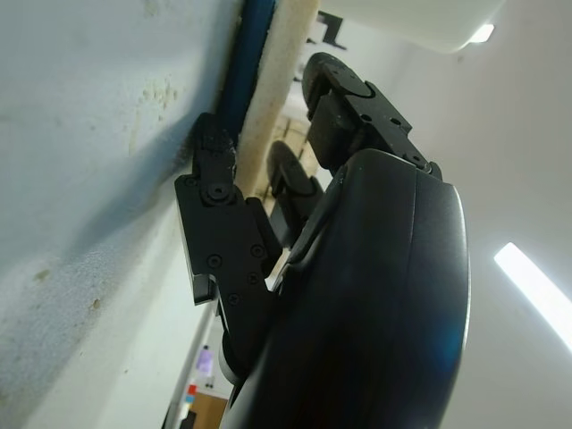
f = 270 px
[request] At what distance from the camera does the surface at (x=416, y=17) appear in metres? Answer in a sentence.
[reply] Its depth is about 0.222 m.
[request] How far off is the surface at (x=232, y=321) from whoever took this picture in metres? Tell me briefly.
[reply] Around 0.068 m.
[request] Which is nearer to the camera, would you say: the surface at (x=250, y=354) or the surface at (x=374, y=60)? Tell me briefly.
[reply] Closer: the surface at (x=250, y=354)
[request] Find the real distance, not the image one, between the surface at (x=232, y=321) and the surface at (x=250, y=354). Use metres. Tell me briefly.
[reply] About 0.009 m, straight-line.
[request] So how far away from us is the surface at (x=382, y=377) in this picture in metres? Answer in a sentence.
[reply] It's roughly 0.048 m from the lens.
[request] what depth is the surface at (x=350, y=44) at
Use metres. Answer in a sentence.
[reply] Its depth is about 2.981 m.
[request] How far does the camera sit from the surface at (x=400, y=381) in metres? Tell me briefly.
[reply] Roughly 0.048 m.
